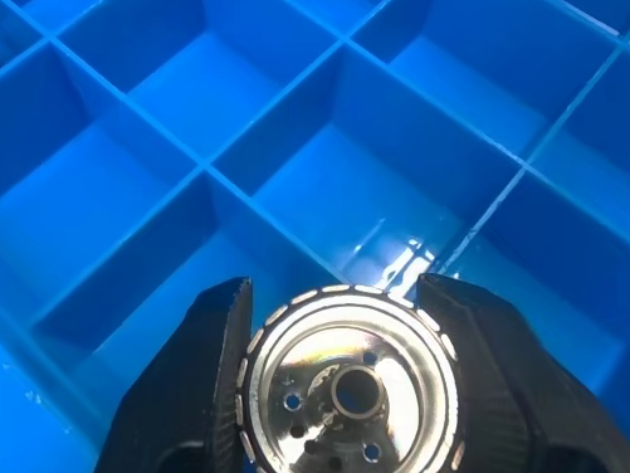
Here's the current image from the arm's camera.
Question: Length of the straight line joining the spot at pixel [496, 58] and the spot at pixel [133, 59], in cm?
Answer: 11.6 centimetres

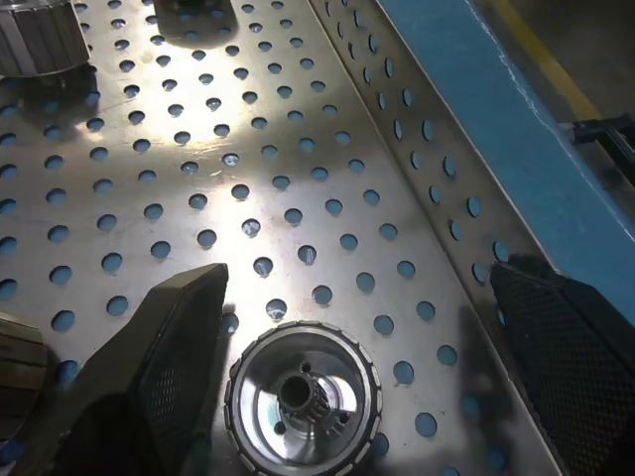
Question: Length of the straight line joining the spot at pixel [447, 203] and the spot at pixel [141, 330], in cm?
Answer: 9.5 centimetres

